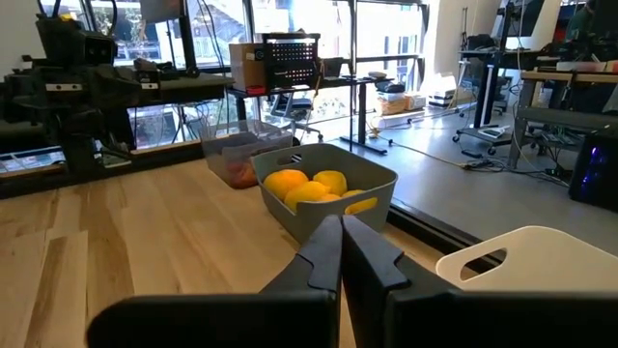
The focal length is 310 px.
Looking through the camera, the spot at <175, 86> is about ninety-five centimetres away.
Looking through the camera, the spot at <272, 20> is about three hundred fifty-two centimetres away.
Looking through the camera, the spot at <475, 68> is about four hundred thirty-five centimetres away.
Looking through the camera, the spot at <341, 29> is about three hundred eighty-seven centimetres away.
Looking through the camera, the spot at <433, 276> is about seven centimetres away.
Looking through the camera, the spot at <165, 286> is about thirty-four centimetres away.
The depth of the spot at <261, 20> is three hundred forty-eight centimetres.
